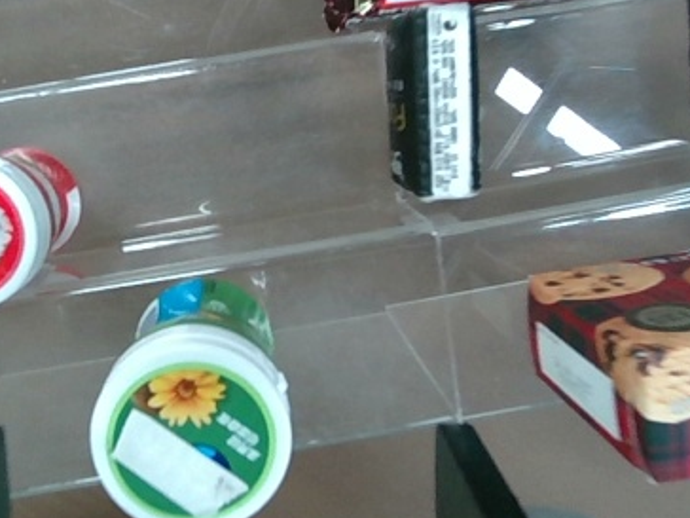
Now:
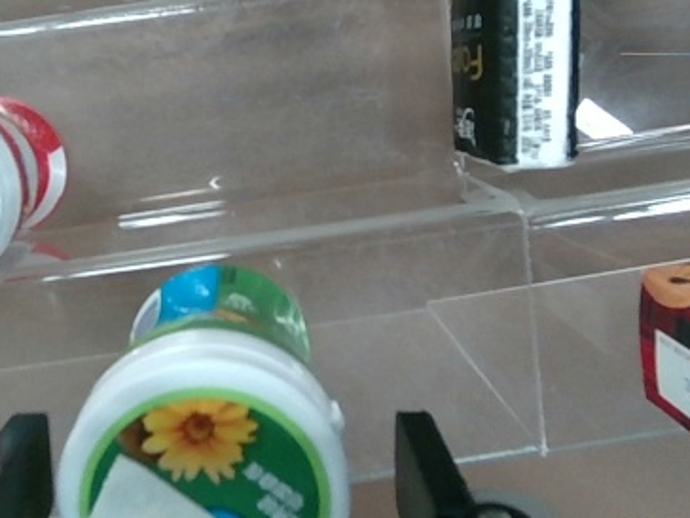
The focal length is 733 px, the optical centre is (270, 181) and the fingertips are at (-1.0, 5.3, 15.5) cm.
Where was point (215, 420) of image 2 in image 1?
[197, 384]
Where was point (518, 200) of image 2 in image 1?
[434, 223]
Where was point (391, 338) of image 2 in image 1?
[337, 333]
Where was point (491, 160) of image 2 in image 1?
[415, 192]
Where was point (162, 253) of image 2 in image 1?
[158, 271]
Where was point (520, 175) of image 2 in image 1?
[440, 203]
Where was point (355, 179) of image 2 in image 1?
[314, 206]
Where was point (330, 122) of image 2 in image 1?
[293, 161]
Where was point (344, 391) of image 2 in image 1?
[301, 375]
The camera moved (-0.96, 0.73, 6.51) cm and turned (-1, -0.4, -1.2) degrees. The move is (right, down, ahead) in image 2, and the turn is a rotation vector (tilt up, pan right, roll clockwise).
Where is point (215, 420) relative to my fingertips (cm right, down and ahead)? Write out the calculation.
Same point in image 1: (197, 384)
Lens distortion: small
With the camera's turn undone = (197, 384) rotated by (1, 0.4, 1.2) degrees = (198, 369)
Parallax in y = 369 − 420 = -51 px
Pixels from centre = 369 − 181 = 188 px
Depth = (focal length × move down − pixels from centre × move ahead) ÷ parallax = (733 × 0.73 − 188 × 6.51) ÷ (-51) = (535.09 − 1223.88) ÷ (-51) = -688.79 ÷ (-51) = 13.5 cm
Right of the camera = (x − centre x) × depth ÷ focal length = (215 − 270) × 13.5 ÷ 733 = -1.0 cm
Down from the camera = (y − centre y) × depth ÷ focal length = (420 − 181) × 13.5 ÷ 733 = 4.4 cm
Offset = (right, down, depth) − fingertips = (-1.0, 4.4, 13.5) − (-1.0, 5.3, 15.5) = (0.0, -0.9, -2.0) cm
Between the fingers? maybe
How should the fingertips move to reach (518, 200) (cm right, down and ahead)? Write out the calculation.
Same point in image 1: (434, 223)
Lens distortion: small
With the camera's turn undone = (434, 223) rotated by (1, 0.4, 1.2) degrees = (438, 214)
Parallax in x = 438 − 518 = -80 px
Pixels from centre = 438 − 270 = 168 px
Depth = (focal length × move right − pixels from centre × move ahead) ÷ parallax = (733 × (-0.96) − 168 × 6.51) ÷ (-80) = (-703.68 − 1093.68) ÷ (-80) = -1797.36 ÷ (-80) = 22.5 cm
Right of the camera = (x − centre x) × depth ÷ focal length = (518 − 270) × 22.5 ÷ 733 = 7.6 cm
Down from the camera = (y − centre y) × depth ÷ focal length = (200 − 181) × 22.5 ÷ 733 = 0.6 cm
Offset = (right, down, depth) − fingertips = (7.6, 0.6, 22.5) − (-1.0, 5.3, 15.5) = (8.6, -4.7, 7.0) cm
Between the fingers? no
